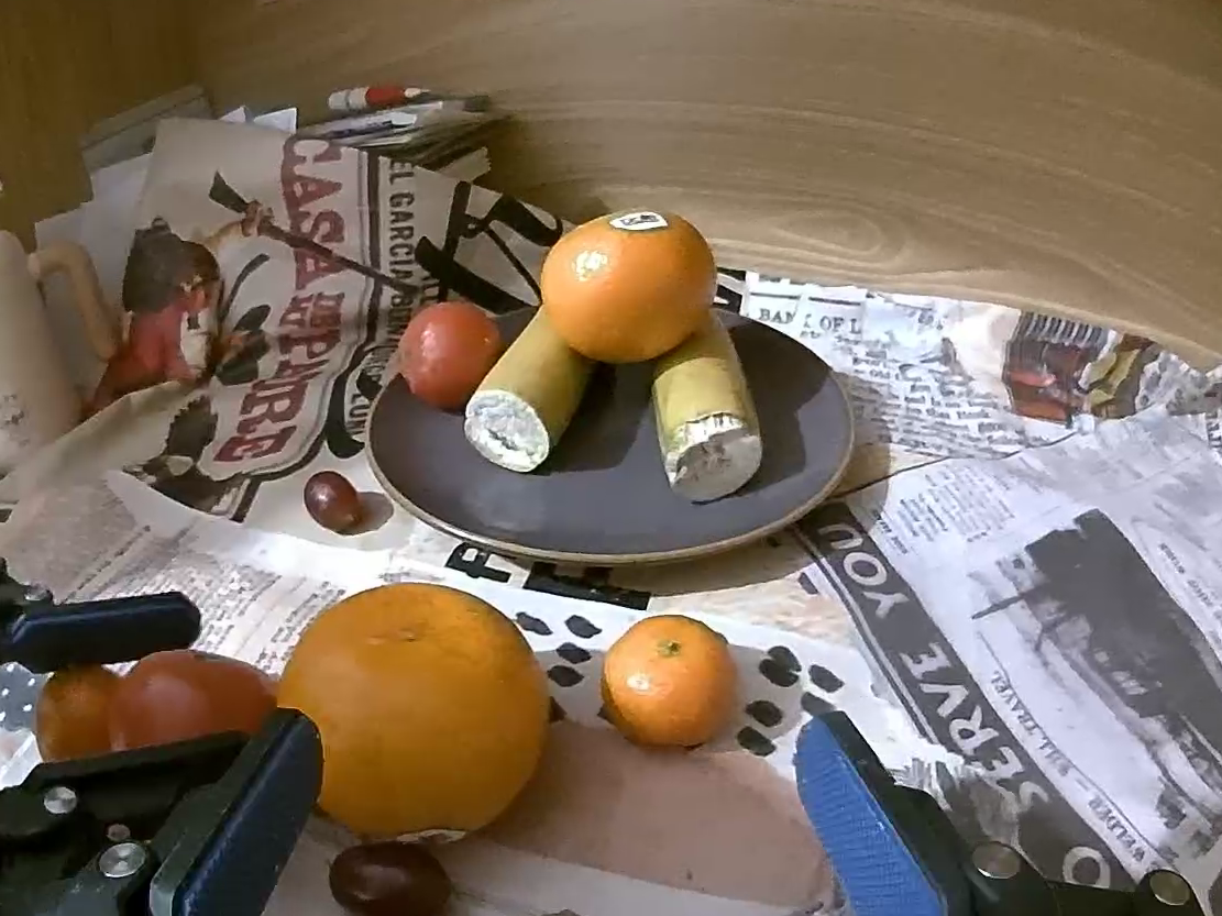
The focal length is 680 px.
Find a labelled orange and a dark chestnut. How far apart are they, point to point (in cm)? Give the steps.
Labelled orange: at (664, 672), depth ≈ 15.5 cm
Dark chestnut: at (396, 885), depth ≈ 12.9 cm
Gap in the image plane ≈ 7.3 cm
Depth gap = 15.5 - 12.9 = 2.6 cm
Total distance = √(gap in the image plane² + depth gap²) = √(7.3² + 2.6²) = 7.7 cm
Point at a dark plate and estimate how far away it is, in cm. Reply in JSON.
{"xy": [604, 504], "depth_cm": 23.8}
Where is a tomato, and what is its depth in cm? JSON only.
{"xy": [169, 697], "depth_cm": 13.6}
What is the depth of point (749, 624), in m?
0.195
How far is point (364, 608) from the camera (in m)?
0.148
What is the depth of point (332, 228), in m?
0.328
